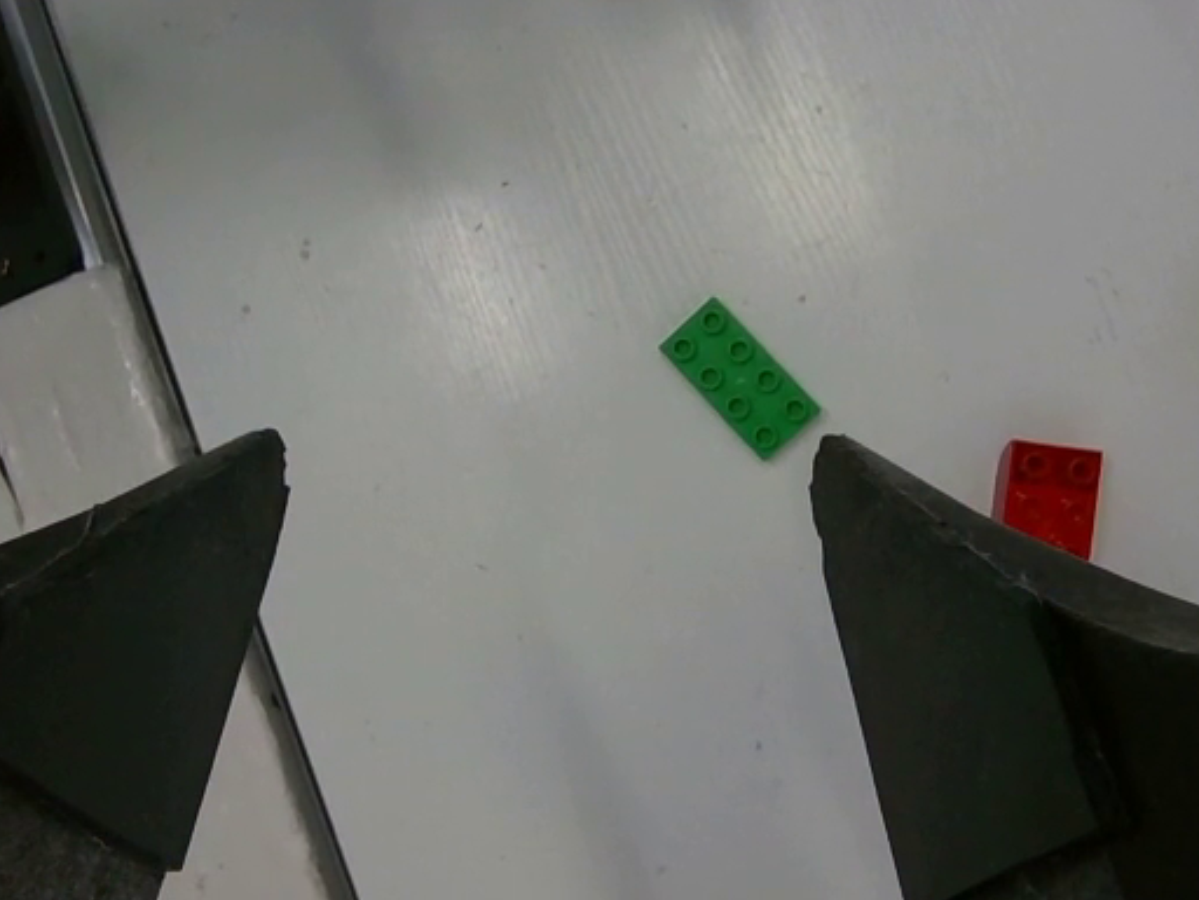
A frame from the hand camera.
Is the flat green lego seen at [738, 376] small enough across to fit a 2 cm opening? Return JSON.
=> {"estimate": false}
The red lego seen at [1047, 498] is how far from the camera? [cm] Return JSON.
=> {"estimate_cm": 34.1}
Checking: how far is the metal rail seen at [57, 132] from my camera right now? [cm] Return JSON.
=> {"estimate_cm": 44.5}
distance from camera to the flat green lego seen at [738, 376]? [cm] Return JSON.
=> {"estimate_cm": 37.5}
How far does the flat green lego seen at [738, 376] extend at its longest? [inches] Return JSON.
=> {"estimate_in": 2.6}
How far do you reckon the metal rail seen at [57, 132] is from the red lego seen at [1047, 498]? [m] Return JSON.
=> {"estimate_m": 0.470}
